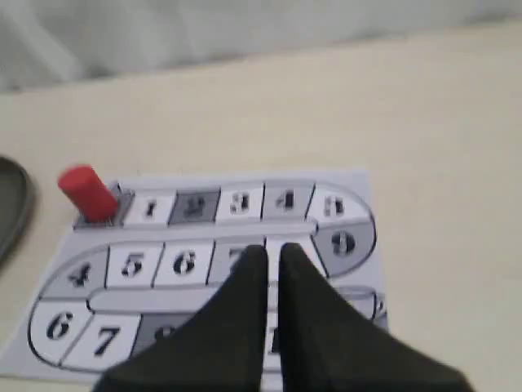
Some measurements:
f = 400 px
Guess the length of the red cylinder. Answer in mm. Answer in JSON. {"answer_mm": 61}
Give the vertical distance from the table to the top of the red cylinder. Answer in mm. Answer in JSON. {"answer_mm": 54}
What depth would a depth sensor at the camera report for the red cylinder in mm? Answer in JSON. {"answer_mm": 366}
